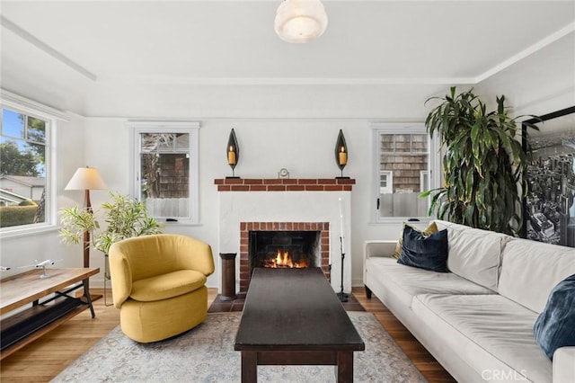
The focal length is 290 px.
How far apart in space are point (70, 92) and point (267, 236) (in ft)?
9.60

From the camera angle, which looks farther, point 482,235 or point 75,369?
point 482,235

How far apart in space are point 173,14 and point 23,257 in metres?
2.76

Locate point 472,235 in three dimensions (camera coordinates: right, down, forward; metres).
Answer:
(1.66, 0.39, 2.65)

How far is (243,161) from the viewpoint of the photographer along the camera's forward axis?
3846 millimetres

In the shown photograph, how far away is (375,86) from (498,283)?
2450 mm

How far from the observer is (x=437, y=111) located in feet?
11.6

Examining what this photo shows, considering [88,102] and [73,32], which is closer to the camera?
[73,32]

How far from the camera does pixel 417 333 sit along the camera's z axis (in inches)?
84.7

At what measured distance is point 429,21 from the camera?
2.23m

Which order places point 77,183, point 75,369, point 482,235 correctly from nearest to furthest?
point 75,369 < point 482,235 < point 77,183

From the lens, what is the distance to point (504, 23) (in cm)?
227

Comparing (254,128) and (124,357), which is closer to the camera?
(124,357)

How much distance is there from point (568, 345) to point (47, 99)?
4619mm

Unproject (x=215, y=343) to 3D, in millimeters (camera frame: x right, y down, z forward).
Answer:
(-580, 1221, 2363)

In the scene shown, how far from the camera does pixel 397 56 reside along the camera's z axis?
2.80 metres

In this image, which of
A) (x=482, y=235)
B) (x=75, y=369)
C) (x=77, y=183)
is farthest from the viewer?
(x=77, y=183)

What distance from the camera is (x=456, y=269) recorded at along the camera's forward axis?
8.59 ft

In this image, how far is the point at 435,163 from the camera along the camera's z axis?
3922 mm

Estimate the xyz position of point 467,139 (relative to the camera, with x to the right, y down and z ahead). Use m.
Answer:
(1.85, -0.53, 3.03)

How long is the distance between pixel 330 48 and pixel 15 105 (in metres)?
3.05

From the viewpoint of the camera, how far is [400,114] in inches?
151

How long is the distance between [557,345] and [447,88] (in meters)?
3.14
